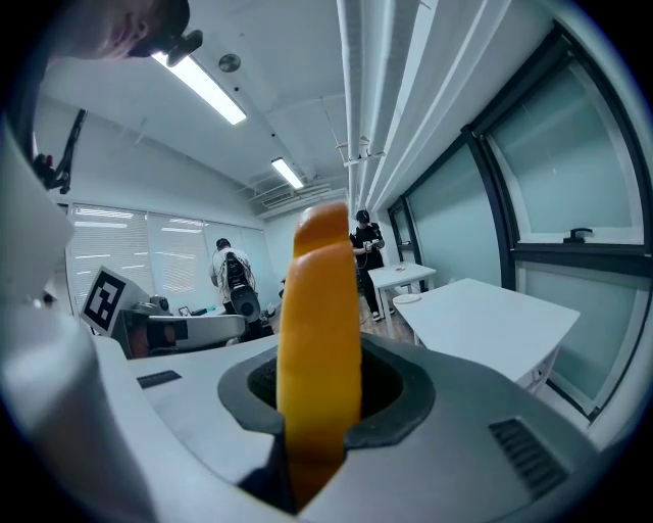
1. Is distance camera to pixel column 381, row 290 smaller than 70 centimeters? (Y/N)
N
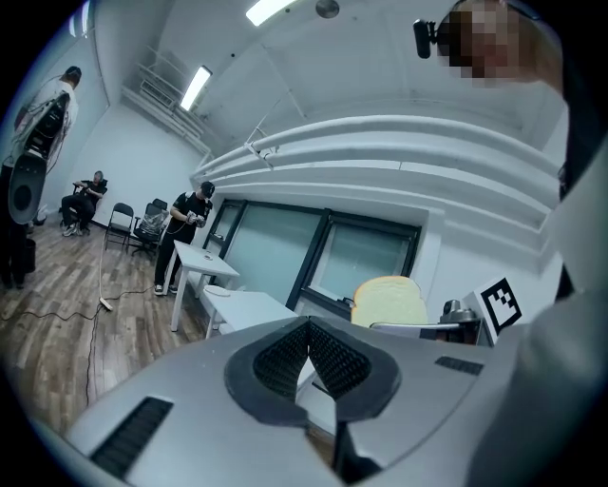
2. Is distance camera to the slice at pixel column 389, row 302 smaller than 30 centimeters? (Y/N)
Y
